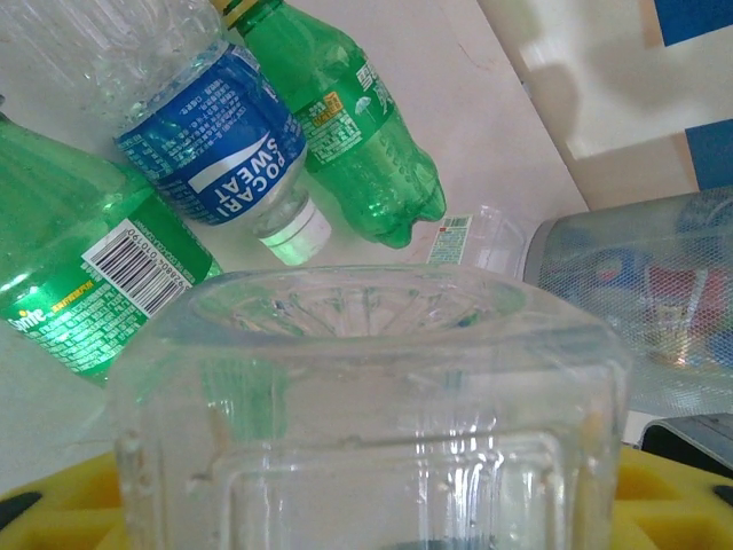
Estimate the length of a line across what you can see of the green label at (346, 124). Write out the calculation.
Physical span ≈ 2.8 cm
Edges: (322, 98), (363, 141)
Span in pixels = √((363 − 322)² + (141 − 98)²) = 59 px
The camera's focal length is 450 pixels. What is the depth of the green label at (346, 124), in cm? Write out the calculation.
Depth = focal length × physical span ÷ span in pixels = 450 × 2.8 ÷ 59 = 21.4 cm
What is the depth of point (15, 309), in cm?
12.6
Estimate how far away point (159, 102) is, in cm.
15.4
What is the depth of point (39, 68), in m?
0.169
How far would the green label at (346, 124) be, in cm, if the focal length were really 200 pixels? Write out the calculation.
Depth = focal length × physical span ÷ span in pixels = 200 × 2.8 ÷ 59 = 9.5 cm
